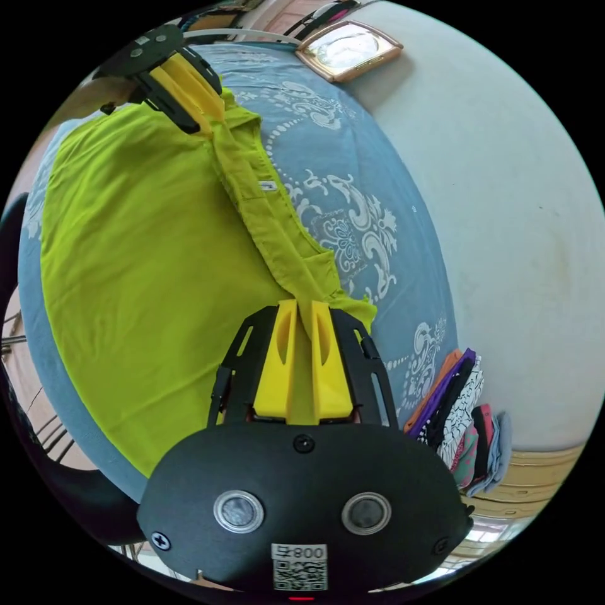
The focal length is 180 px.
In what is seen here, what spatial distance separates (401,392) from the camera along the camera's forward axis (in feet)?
1.20

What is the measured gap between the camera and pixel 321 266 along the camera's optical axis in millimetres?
253

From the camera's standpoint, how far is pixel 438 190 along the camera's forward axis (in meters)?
0.42

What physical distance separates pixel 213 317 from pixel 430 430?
0.54 metres

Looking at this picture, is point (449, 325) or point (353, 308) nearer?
point (353, 308)

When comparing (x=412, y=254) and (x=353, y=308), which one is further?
(x=412, y=254)

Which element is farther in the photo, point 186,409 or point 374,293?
point 374,293

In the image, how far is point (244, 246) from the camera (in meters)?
0.21

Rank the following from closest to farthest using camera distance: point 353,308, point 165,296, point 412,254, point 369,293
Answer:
1. point 165,296
2. point 353,308
3. point 369,293
4. point 412,254

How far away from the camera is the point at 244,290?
205 mm

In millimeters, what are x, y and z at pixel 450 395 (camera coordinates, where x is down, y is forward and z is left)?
(257, 368, -426)

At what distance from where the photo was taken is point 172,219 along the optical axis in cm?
16.2

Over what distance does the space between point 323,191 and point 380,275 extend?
7.84 inches

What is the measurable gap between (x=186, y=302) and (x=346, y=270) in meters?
0.24

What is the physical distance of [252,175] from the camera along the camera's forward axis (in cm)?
19.6

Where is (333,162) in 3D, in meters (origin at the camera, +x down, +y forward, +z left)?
(-0.303, 0.297, -0.061)

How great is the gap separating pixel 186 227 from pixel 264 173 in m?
0.14

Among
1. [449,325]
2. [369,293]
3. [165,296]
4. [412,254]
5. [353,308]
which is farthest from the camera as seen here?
[449,325]

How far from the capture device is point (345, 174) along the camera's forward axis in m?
0.31

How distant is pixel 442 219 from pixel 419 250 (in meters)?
0.22

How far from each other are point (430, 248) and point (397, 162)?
1.051ft

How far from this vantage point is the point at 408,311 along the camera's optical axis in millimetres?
386

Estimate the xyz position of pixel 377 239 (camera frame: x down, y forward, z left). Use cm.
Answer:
(-14.2, 34.0, -15.4)
